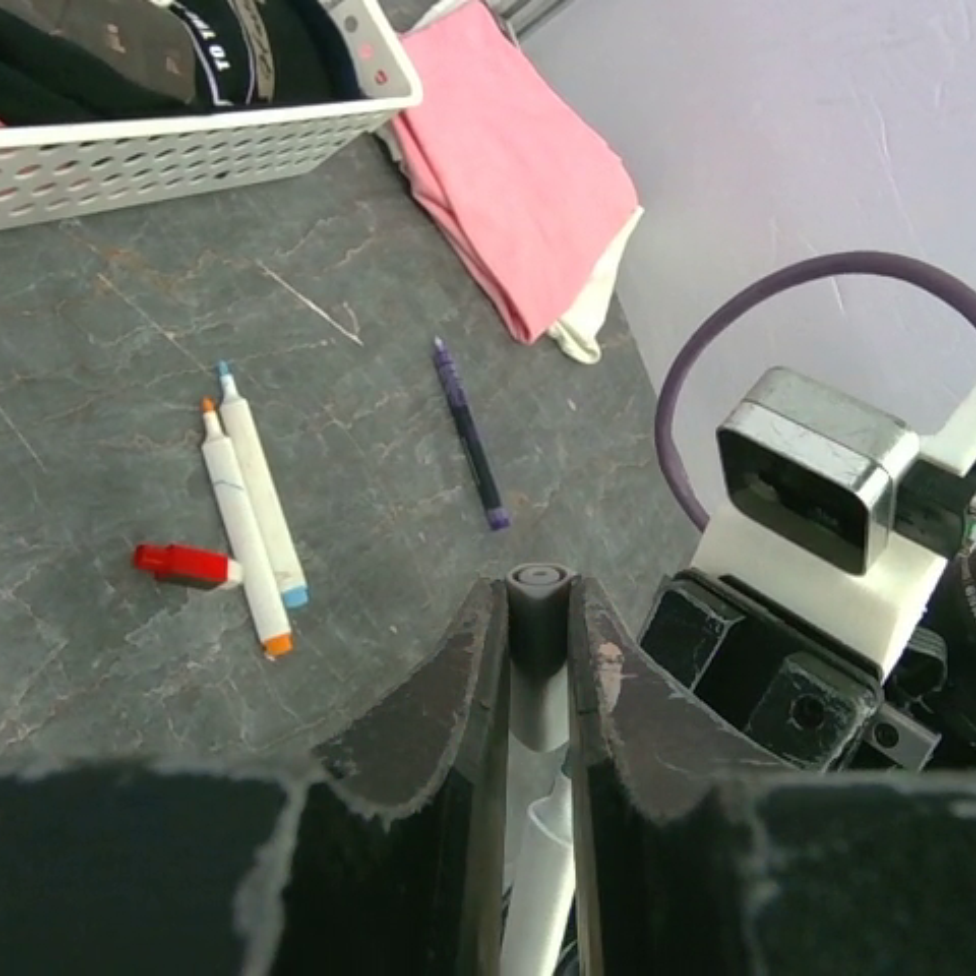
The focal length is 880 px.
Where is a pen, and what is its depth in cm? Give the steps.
Pixel: (216, 446)
Opposite edges: (203, 408), (281, 654)
Apparent size = √((281 − 203)² + (654 − 408)²) = 258 px
True size ≈ 10.8 cm
Depth = focal length × true size / apparent size = 880 × 10.8 / 258 = 36.8 cm
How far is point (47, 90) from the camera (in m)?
0.26
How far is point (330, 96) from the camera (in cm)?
42.7
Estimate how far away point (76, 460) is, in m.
0.32
